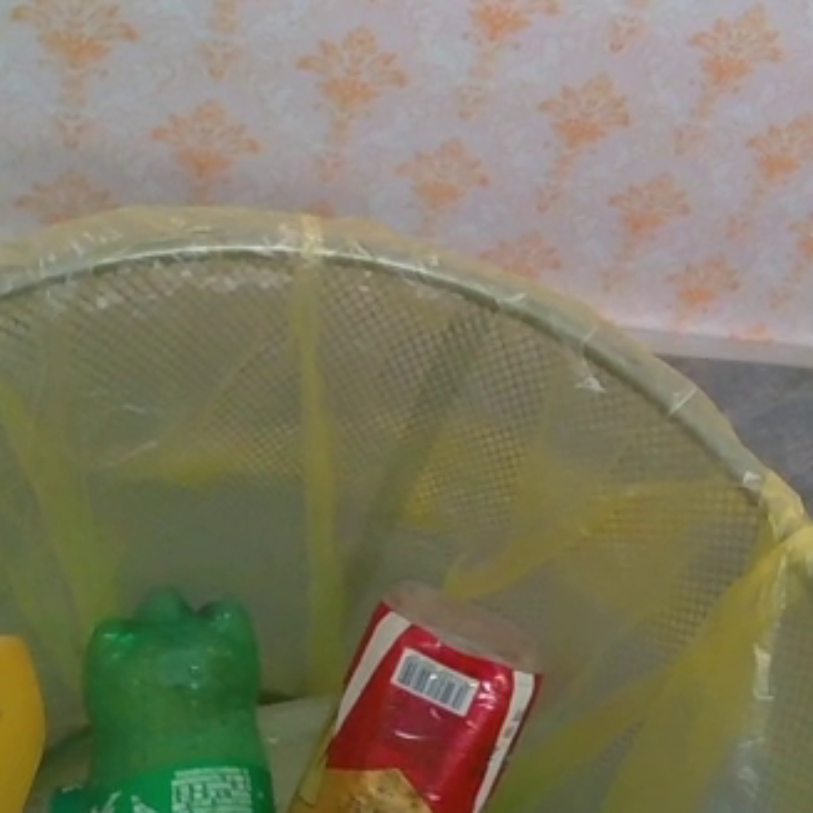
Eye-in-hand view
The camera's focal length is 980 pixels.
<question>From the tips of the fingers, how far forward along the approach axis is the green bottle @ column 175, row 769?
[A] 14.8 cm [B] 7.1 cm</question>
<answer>A</answer>
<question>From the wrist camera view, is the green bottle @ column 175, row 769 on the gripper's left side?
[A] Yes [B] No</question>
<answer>A</answer>
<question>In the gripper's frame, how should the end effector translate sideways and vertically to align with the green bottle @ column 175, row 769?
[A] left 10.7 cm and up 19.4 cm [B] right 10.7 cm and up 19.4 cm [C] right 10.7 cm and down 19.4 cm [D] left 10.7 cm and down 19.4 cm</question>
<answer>D</answer>
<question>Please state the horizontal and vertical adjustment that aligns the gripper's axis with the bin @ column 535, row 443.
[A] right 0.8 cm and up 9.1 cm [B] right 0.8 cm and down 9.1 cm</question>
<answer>B</answer>
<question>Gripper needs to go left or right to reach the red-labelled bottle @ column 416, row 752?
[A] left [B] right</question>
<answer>A</answer>
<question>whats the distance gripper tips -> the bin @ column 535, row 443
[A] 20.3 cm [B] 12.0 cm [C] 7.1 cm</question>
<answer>A</answer>
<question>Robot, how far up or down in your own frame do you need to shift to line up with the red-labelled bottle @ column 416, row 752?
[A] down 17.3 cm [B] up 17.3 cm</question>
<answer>A</answer>
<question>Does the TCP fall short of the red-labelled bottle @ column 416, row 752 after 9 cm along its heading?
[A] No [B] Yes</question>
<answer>B</answer>
